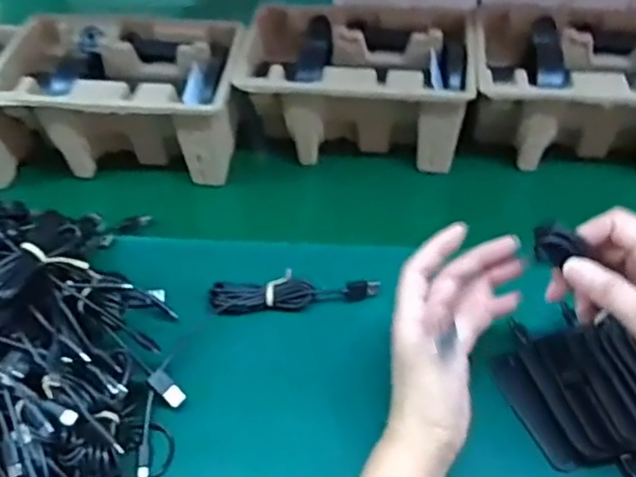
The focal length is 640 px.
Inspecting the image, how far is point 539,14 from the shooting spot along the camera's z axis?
65.1 cm

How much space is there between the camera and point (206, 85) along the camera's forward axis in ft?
1.984

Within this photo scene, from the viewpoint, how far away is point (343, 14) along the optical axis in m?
0.677

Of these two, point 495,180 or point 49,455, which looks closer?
point 49,455

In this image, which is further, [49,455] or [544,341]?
[544,341]

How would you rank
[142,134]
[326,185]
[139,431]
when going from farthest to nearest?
[326,185]
[142,134]
[139,431]

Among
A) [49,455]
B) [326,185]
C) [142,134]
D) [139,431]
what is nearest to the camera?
[49,455]

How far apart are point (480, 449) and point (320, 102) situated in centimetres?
34.0

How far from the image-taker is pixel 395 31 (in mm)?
659

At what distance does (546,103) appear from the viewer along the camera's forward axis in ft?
1.922

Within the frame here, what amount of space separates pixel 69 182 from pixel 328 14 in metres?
0.325

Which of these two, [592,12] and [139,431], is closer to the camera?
[139,431]

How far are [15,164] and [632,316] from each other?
1.997 ft

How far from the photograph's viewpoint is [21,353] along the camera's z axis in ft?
1.429

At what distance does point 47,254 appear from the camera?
18.31 inches

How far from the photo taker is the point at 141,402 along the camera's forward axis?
482 millimetres

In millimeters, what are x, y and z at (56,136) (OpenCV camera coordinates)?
(-254, -99, 635)

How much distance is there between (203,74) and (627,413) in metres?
0.465

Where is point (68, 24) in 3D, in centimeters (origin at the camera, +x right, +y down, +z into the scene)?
(-25.6, -22.0, 67.6)

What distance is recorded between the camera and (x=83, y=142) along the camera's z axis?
0.640m

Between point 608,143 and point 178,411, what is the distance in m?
0.487

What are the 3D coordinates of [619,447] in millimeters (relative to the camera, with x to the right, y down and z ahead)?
(208, 144, 435)

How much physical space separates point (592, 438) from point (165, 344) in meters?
0.330
